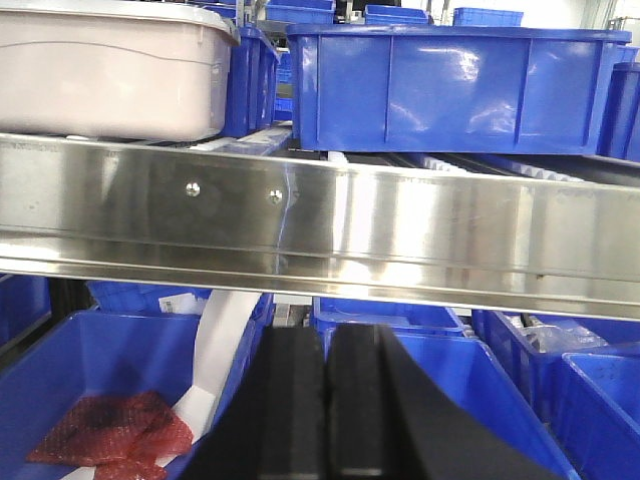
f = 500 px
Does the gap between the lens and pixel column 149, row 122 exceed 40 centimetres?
Yes.

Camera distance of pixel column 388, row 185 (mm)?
329 millimetres.

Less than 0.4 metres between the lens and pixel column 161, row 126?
No.

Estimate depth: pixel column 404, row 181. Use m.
0.328 metres.

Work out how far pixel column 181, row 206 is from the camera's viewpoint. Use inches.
13.2 inches.

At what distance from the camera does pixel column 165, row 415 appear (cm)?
87.8 centimetres.

